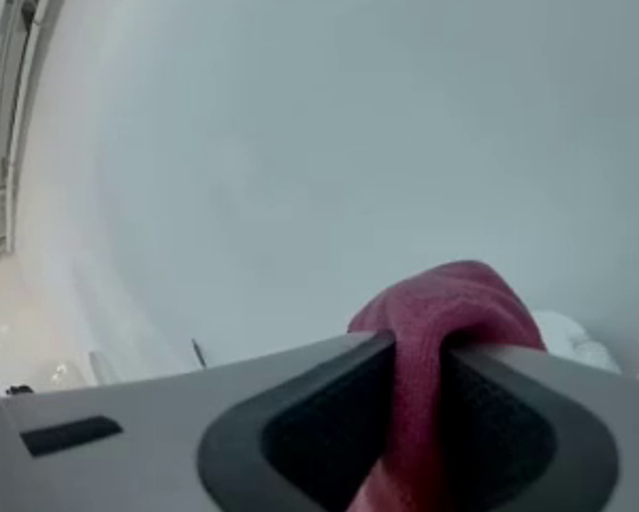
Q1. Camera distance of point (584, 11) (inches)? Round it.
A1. 13

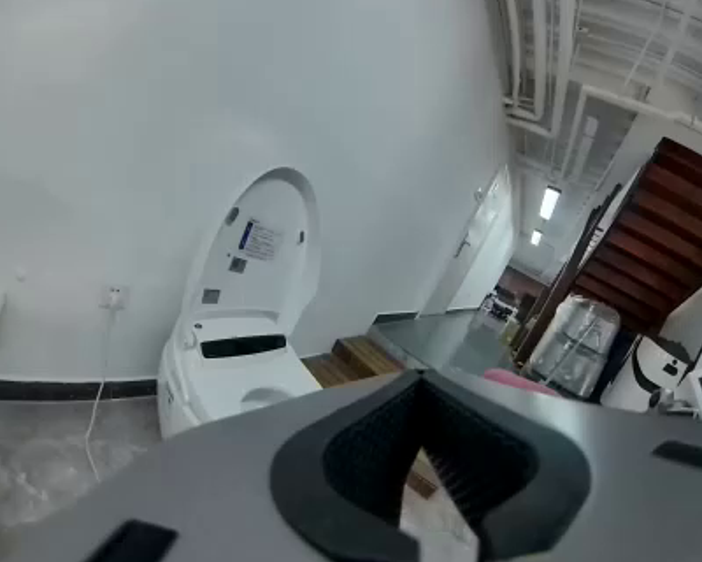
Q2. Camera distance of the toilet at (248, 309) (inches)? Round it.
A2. 33

